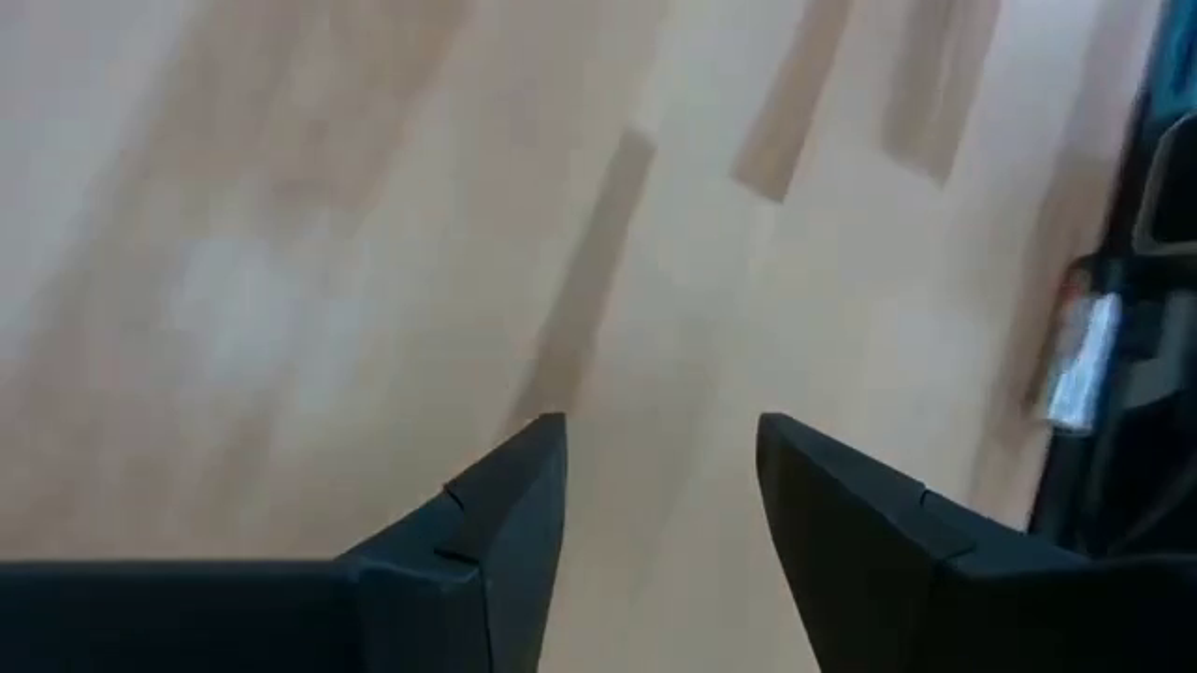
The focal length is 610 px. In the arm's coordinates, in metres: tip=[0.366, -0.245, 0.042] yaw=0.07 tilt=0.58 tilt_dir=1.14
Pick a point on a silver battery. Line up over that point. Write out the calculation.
Silver battery: pixel (1081, 359)
Where the gripper would land: (606, 444)
Gap right in the picture ≈ 0.125 m
Gap up in the picture ≈ 0.021 m
Picture right, in the arm's axes = (cos(yaw), sin(yaw)) = (cos(0.07), sin(0.07)) = (0.998, 0.070)
Picture up, in the arm's axes = (-sin(yaw), cos(yaw)) = (-0.070, 0.998)
Move = gap right × picture right + gap up × picture up = 0.125 × (0.998, 0.070) + 0.021 × (-0.070, 0.998) = (0.123, 0.030) m
Goal = tip + move = (0.366, -0.245) + (0.123, 0.030) = (0.489, -0.215) m
Length of the move = √(0.123² + 0.030²) = 0.127 m
Lined up before the move (within 0.02 m)? 0.127 ≥ 0.02, so no
